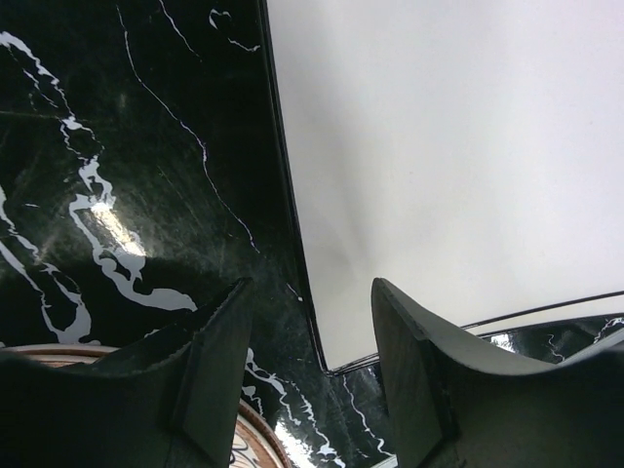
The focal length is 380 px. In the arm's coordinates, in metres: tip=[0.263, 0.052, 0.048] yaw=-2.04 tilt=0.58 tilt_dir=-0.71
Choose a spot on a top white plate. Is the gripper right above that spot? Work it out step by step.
Top white plate: pixel (439, 146)
Spot straight below the gripper: (310, 284)
Gap right in the picture ~ 0.053 m
Gap up in the picture ~ 0.052 m
Picture right, in the arm's axes = (cos(yaw), sin(yaw)) = (cos(-2.04), sin(-2.04)) = (-0.452, -0.892)
Picture up, in the arm's axes = (-sin(yaw), cos(yaw)) = (0.892, -0.452)
Move = gap right * picture right + gap up * picture up = 0.053 * (-0.452, -0.892) + 0.052 * (0.892, -0.452) = (0.022, -0.071) m
Target = tip + move = (0.263, 0.052) + (0.022, -0.071) = (0.285, -0.019) m
Length of the move = sqrt(0.022**2 + (-0.071)**2) = 0.074 m
Lined up (within 0.02 m)? 0.074 >= 0.02, so no
